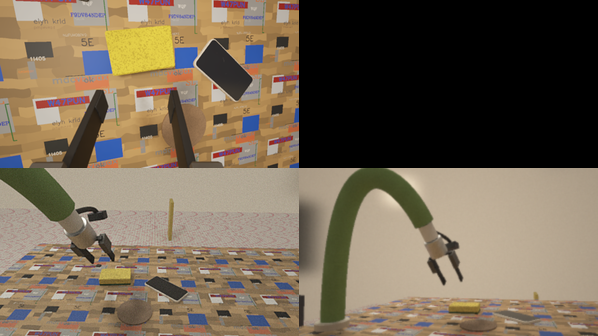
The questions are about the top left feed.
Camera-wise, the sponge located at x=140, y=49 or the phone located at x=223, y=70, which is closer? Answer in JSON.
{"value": "sponge"}

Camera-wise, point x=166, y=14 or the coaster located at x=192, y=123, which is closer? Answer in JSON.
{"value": "point x=166, y=14"}

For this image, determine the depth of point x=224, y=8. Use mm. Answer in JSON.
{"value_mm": 247}

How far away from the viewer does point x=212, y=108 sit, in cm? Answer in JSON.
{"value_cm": 27.0}

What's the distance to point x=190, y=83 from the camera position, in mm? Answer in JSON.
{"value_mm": 251}

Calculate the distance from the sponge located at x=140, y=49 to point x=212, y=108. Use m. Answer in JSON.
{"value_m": 0.204}

